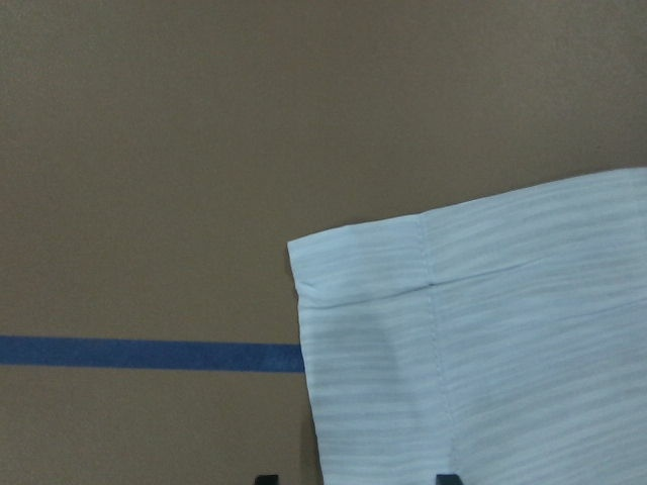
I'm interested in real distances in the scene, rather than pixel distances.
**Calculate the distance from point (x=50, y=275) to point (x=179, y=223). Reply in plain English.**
About 4.9 cm apart.

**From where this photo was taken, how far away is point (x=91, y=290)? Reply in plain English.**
Close to 16.8 cm.

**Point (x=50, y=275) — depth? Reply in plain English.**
Somewhere near 16.8 cm.

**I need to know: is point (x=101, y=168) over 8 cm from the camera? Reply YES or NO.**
YES

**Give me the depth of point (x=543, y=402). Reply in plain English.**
Approximately 16.9 cm.

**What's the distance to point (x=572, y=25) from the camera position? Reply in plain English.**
Depth: 18.0 cm.

